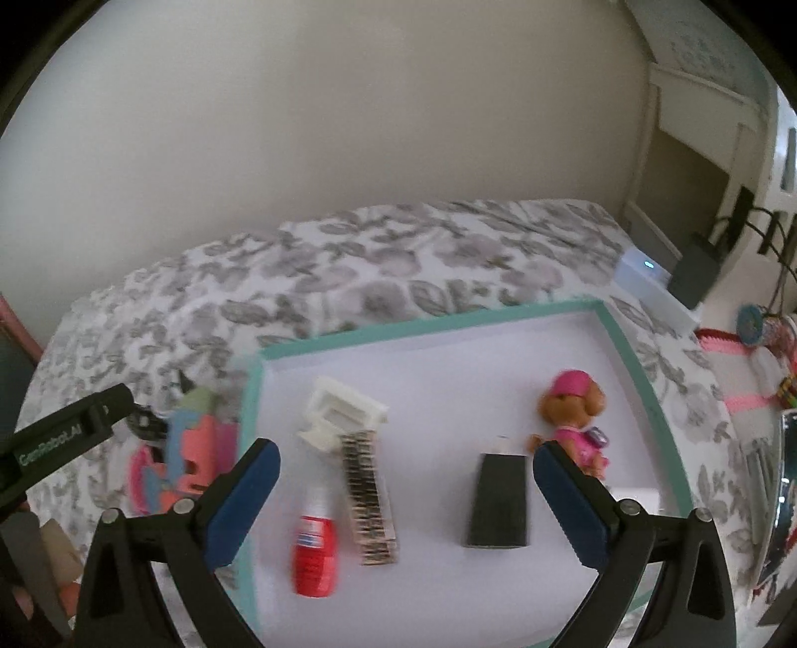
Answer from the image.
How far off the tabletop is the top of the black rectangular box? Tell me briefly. It reaches 0.042 m.
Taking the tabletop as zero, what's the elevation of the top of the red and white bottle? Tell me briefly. Its top is 0.021 m up.
